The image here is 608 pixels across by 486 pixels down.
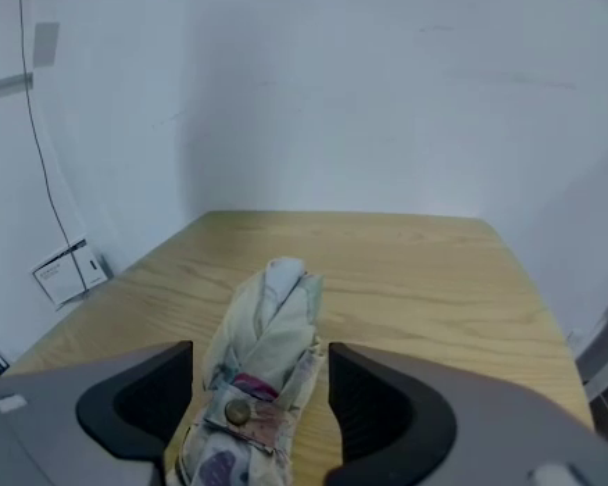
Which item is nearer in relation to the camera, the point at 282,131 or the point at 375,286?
the point at 375,286

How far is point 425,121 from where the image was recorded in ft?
0.97

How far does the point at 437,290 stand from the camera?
0.774 feet

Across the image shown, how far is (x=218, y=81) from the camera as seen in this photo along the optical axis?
0.33 metres

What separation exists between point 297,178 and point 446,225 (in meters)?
0.28

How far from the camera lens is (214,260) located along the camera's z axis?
31.7 cm

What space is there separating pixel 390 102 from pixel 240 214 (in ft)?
1.19

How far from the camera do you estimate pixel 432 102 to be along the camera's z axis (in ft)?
0.91

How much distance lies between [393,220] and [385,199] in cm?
4.1

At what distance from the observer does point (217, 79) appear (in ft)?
1.07

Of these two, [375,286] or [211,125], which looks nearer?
[375,286]

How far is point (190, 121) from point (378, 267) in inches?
18.58

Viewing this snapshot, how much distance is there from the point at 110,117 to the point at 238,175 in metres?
0.50

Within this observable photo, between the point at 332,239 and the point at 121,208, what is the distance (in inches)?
30.94

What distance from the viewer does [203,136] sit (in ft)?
1.30

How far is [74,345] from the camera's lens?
162 mm

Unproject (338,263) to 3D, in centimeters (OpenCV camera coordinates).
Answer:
(4.8, 2.8, 29.4)

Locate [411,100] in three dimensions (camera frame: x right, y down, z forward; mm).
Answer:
(177, -219, 286)

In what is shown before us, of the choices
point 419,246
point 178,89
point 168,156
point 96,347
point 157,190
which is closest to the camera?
point 96,347

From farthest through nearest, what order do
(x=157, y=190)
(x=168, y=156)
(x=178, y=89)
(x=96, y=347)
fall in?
(x=157, y=190)
(x=168, y=156)
(x=178, y=89)
(x=96, y=347)

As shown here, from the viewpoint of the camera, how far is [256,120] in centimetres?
35.9

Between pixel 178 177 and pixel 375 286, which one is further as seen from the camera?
pixel 178 177

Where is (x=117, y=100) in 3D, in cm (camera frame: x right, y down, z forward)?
(-51.1, -42.2, 37.9)
